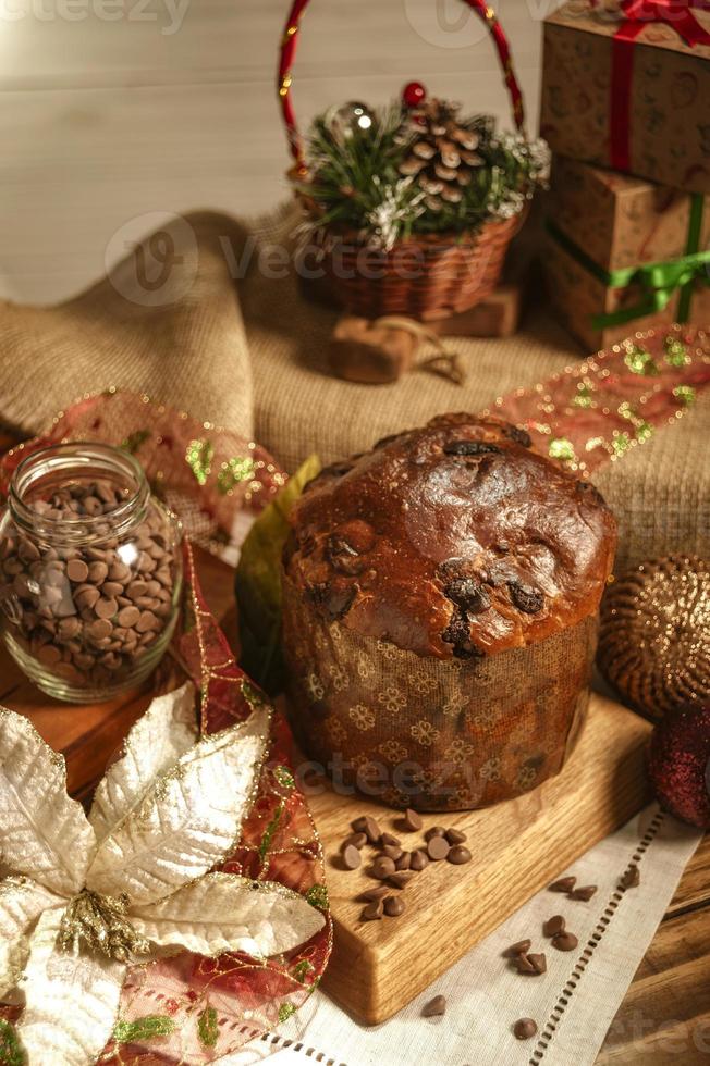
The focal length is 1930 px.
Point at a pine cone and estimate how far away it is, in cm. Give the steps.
Location: (439, 152)
Edges: (432, 98), (442, 208)
Size in the image = sqrt((442 - 432)**2 + (208 - 98)**2) = 110 px
Real size ~ 5.8 cm
Depth = focal length * real size / size in the image = 1930 * 5.8 / 110 = 101.8 cm
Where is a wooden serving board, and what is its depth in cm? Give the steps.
Location: (491, 870)
Edges: (325, 975), (648, 733)
Size in the image = sqrt((648 - 325)**2 + (975 - 733)**2) = 404 px
Real size ~ 16.5 cm
Depth = focal length * real size / size in the image = 1930 * 16.5 / 404 = 78.8 cm
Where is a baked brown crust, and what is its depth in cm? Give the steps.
Location: (451, 541)
Edges: (291, 541), (614, 544)
Size in the image = sqrt((614 - 291)**2 + (544 - 541)**2) = 323 px
Real size ~ 12.9 cm
Depth = focal length * real size / size in the image = 1930 * 12.9 / 323 = 77.1 cm
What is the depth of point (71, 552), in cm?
78.6
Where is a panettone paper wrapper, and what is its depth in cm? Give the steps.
Location: (433, 713)
Edges: (290, 697), (582, 726)
Size in the image = sqrt((582 - 290)**2 + (726 - 697)**2) = 293 px
Real size ~ 11.8 cm
Depth = focal length * real size / size in the image = 1930 * 11.8 / 293 = 77.7 cm
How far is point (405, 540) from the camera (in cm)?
76.5
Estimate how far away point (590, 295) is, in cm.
103.6
